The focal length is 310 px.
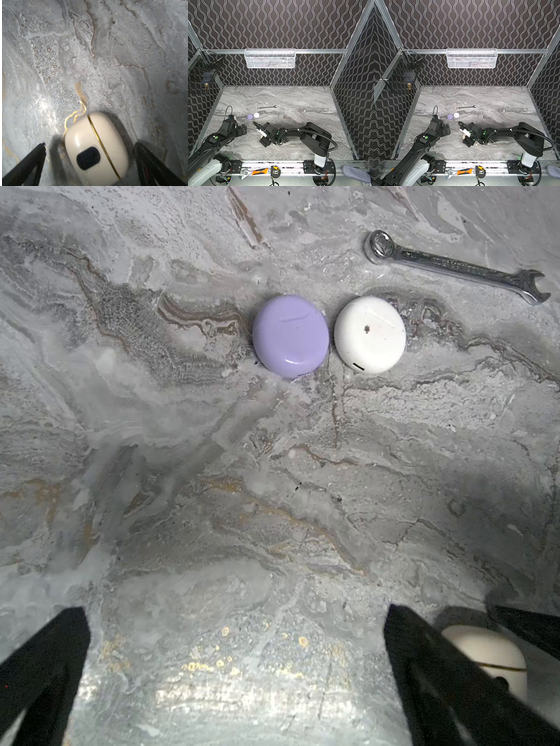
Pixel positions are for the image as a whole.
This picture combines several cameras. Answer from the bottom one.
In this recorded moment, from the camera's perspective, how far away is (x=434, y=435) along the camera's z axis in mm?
241

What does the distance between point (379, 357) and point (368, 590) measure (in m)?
0.14

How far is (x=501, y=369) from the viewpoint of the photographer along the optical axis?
273 mm

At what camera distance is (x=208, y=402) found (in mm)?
187

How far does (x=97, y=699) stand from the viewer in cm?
14.9

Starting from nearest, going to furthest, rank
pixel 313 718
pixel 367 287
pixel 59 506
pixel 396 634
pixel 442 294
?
pixel 396 634
pixel 59 506
pixel 313 718
pixel 367 287
pixel 442 294

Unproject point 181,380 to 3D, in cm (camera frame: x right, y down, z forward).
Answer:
(-6.1, -5.0, 18.3)

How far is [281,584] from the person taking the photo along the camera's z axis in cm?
18.9

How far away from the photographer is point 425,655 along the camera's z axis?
84 mm

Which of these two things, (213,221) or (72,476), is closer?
(72,476)

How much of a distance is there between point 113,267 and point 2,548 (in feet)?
0.53

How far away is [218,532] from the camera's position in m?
0.18

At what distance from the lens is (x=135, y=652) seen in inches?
6.18

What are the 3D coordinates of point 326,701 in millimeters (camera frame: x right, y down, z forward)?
(24, 123, 189)

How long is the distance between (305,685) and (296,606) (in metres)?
0.04

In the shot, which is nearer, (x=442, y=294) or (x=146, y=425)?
(x=146, y=425)

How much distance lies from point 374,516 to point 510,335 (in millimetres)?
196
